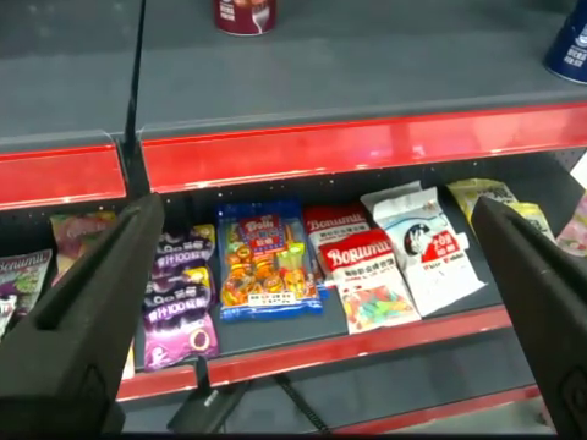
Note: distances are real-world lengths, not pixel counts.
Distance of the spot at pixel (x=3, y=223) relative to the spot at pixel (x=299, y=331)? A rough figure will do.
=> 58 centimetres
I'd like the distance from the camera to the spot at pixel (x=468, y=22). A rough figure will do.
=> 46 centimetres
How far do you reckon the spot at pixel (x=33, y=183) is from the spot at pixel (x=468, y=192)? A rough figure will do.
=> 78 centimetres
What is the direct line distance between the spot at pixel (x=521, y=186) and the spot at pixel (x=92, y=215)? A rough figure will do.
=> 89 centimetres
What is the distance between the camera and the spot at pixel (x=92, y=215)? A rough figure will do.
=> 71 centimetres
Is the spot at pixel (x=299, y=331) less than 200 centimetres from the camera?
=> Yes
